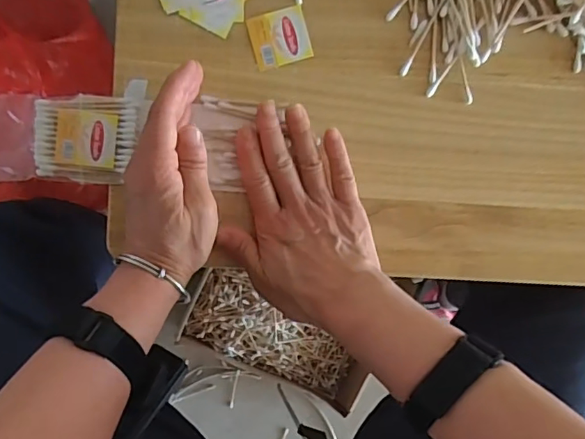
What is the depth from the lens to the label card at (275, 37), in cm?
40.5
